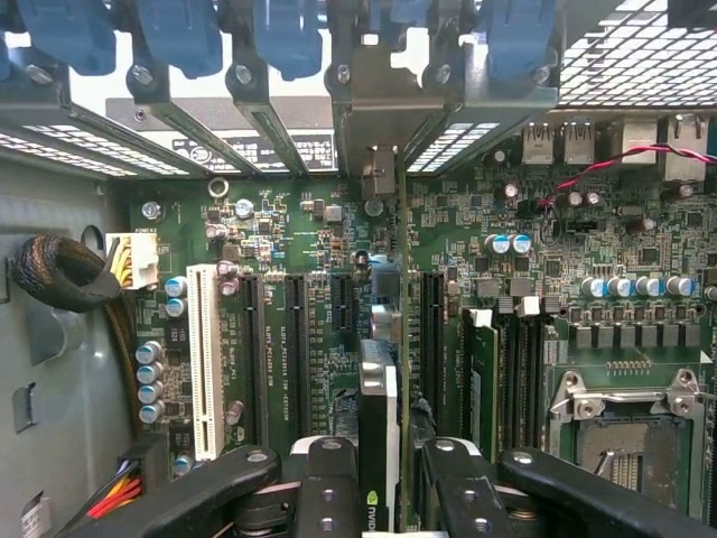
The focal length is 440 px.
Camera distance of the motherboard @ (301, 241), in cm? 20.1
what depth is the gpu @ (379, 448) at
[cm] 13.1
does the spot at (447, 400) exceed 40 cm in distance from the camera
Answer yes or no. No
